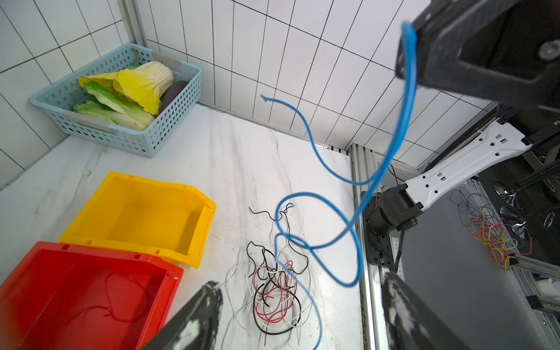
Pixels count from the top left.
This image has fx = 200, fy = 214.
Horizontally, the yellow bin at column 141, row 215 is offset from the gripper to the left.
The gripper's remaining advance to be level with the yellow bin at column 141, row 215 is 24 centimetres.
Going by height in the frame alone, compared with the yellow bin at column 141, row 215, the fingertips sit lower.
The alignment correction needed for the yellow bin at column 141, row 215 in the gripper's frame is 29 centimetres left and 15 centimetres down.
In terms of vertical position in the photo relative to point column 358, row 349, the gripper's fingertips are further up.
